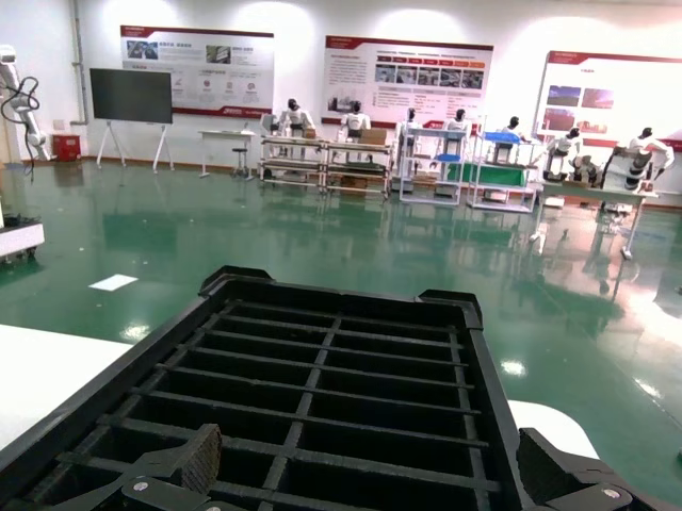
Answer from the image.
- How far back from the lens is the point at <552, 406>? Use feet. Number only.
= 5.9
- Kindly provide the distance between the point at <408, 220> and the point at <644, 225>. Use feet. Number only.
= 12.0
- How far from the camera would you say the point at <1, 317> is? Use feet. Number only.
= 7.3
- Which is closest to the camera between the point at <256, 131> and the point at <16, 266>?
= point at <16, 266>
